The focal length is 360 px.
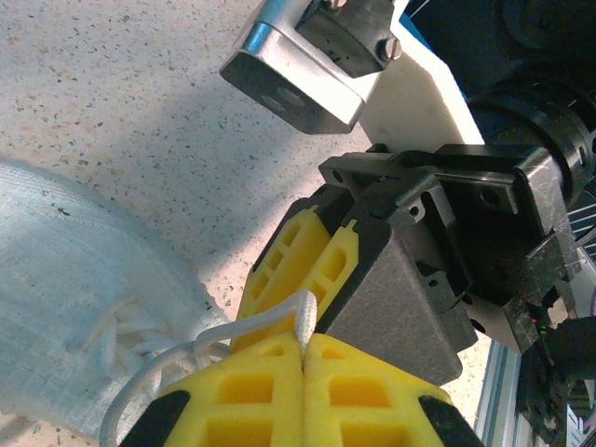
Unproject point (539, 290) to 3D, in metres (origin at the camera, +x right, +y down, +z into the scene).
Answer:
(0.068, 0.019, 0.101)

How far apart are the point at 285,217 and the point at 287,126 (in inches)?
6.69

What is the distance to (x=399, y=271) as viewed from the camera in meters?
0.10

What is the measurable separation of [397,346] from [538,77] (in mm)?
120

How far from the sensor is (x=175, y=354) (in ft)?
0.43

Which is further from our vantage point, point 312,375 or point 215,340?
point 215,340

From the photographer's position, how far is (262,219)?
25.6cm

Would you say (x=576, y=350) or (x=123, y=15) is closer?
(x=123, y=15)

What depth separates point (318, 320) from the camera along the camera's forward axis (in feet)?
0.32

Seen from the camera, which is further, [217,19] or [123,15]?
[217,19]

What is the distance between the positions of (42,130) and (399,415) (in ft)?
0.72

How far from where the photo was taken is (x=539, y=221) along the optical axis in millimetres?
95

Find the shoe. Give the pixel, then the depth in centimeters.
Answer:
(75, 280), 15.4 centimeters

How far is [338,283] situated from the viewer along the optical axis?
0.332ft

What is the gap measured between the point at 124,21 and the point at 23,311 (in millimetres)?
211

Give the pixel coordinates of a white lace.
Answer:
[265,321]

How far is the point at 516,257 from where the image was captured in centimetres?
9.8

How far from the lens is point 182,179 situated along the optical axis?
231 millimetres

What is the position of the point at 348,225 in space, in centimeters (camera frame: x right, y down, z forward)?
(1.6, 0.1, 11.3)
